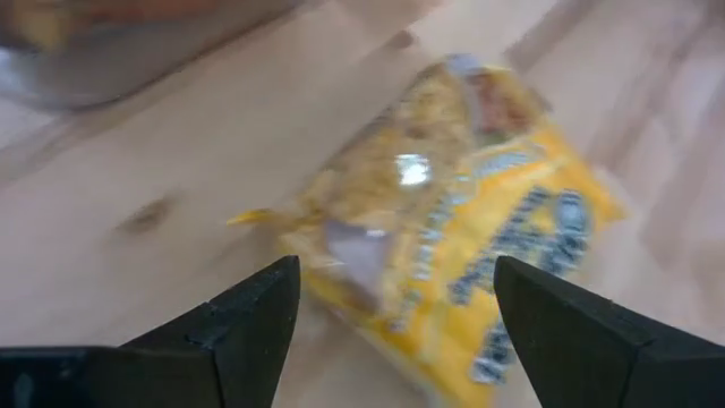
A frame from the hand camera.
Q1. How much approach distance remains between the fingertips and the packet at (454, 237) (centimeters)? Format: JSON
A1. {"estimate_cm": 2.5}

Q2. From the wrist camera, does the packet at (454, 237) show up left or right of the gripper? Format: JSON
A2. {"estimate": "right"}

